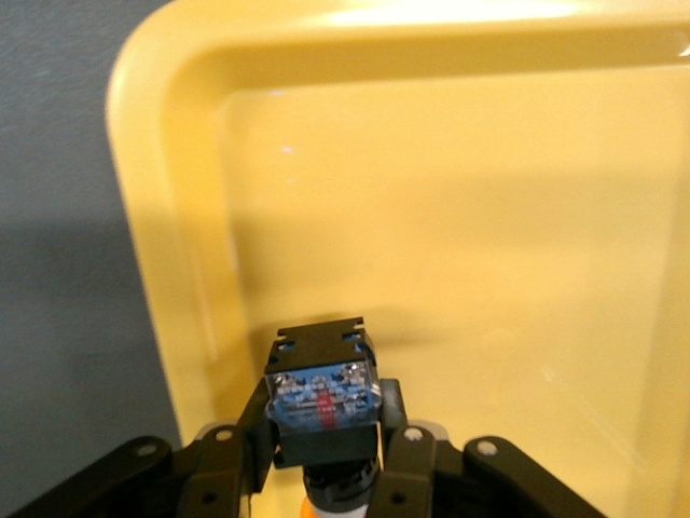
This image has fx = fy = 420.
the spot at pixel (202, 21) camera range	11.3 cm.
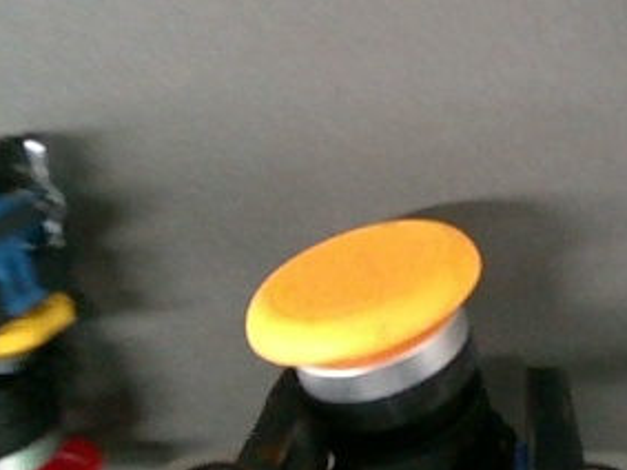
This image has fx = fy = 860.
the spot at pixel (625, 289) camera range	16.0 cm.
